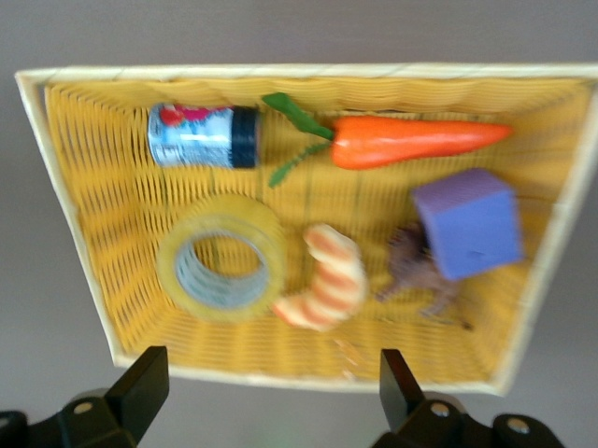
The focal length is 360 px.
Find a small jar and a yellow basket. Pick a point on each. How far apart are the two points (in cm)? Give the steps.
Small jar: pixel (201, 137), depth ≈ 26.0 cm
Yellow basket: pixel (280, 71), depth ≈ 22.4 cm
Difference in the image plane ≈ 6.8 cm
Depth difference = 26.0 − 22.4 = 3.6 cm
Total distance = √(difference in the image plane² + depth difference²) = √(6.8² + 3.6²) = 7.7 cm
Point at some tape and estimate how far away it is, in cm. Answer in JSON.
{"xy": [221, 257], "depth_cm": 36.7}
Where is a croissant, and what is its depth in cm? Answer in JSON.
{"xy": [326, 280], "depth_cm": 33.5}
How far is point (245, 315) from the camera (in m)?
0.336
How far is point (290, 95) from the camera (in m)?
0.260
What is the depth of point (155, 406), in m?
0.137
